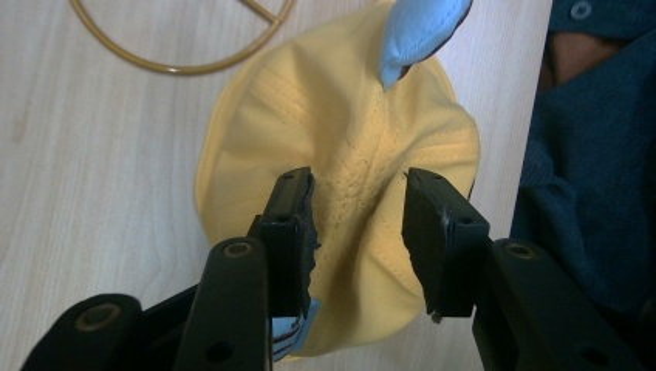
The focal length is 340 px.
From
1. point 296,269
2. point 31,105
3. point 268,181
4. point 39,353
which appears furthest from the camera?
point 31,105

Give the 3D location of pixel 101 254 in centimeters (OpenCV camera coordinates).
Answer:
(-15.9, 4.8, 23.3)

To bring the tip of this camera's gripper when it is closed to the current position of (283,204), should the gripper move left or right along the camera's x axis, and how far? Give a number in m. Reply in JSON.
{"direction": "left", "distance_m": 0.021}

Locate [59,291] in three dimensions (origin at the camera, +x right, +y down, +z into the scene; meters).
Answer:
(-0.188, 0.074, 0.233)

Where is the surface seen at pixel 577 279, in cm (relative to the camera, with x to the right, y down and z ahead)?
(20.3, 7.6, 27.1)

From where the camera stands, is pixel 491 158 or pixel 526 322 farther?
pixel 491 158

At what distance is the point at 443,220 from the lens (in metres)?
0.077

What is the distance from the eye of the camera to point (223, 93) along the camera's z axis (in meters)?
0.225

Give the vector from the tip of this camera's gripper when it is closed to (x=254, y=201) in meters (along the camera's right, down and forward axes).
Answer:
(-0.042, 0.005, 0.036)

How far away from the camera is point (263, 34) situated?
23.1 centimetres

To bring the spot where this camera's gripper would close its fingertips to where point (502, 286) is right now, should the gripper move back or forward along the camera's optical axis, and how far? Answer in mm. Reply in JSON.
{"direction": "back", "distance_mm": 49}

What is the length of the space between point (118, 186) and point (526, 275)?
250 millimetres

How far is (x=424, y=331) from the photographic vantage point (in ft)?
0.792

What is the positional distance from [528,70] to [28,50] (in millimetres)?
348

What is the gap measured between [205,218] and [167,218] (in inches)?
1.25

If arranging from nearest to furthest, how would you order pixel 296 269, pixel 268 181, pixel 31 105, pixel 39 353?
pixel 39 353
pixel 296 269
pixel 268 181
pixel 31 105

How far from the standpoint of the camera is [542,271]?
0.063 metres

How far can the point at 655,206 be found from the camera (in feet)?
0.843

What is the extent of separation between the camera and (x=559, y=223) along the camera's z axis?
259mm

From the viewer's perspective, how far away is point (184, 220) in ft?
0.770

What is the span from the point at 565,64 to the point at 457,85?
0.100m

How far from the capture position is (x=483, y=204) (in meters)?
0.243

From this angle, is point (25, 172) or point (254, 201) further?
point (25, 172)

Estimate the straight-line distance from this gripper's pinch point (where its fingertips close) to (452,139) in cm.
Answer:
5.1

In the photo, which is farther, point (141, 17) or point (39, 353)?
point (141, 17)

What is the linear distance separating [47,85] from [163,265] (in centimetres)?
14.6

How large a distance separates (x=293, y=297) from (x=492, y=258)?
0.148 ft
